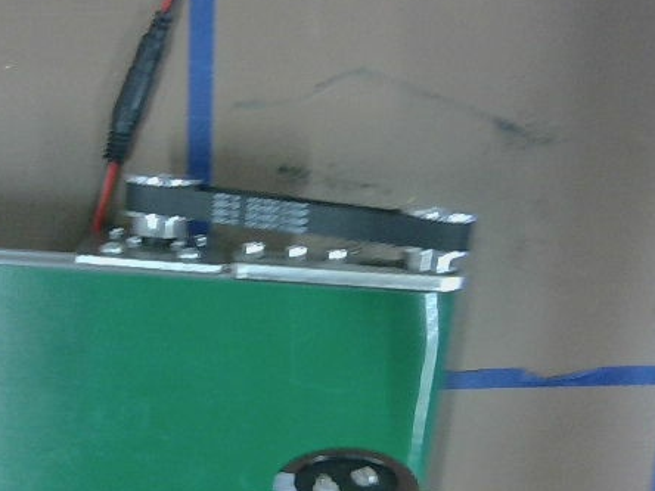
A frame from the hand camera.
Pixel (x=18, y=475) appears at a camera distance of 205 mm.
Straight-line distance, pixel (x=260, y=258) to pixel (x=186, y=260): 23 mm.
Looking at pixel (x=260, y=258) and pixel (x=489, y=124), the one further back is pixel (x=489, y=124).
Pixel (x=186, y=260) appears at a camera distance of 207 mm.
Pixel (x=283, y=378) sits 215 mm from the camera.
